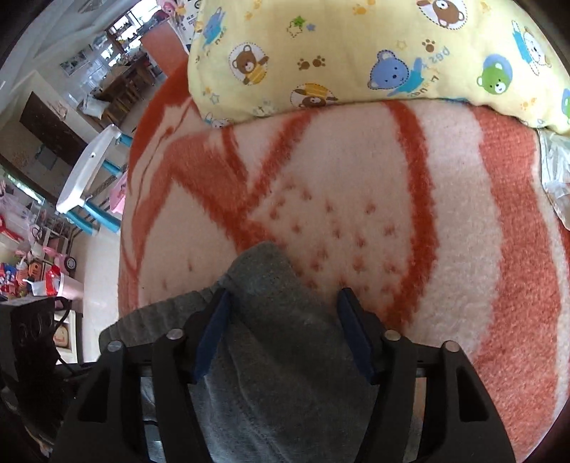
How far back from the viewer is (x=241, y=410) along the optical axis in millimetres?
89

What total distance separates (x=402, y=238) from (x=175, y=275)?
169 mm

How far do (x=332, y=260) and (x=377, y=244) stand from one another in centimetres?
2.8

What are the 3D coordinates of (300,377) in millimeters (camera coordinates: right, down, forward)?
(9, 73, 96)

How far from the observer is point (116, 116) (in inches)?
105.42

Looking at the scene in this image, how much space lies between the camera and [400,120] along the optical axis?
4.28 inches

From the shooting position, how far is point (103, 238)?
161.1 centimetres

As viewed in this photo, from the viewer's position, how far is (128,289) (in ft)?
0.639

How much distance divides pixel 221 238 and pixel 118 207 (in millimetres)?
1279

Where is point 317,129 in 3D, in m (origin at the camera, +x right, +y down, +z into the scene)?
(0.023, -0.070, 0.134)

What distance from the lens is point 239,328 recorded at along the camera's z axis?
118mm

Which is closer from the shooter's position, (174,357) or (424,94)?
(174,357)

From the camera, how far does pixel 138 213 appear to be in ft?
0.748

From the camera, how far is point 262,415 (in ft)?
0.277

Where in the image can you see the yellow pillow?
(356,50)

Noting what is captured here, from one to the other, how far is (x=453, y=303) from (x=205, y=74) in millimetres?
224

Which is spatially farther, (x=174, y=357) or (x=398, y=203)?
(x=398, y=203)

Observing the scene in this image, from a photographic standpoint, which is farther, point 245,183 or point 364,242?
point 245,183
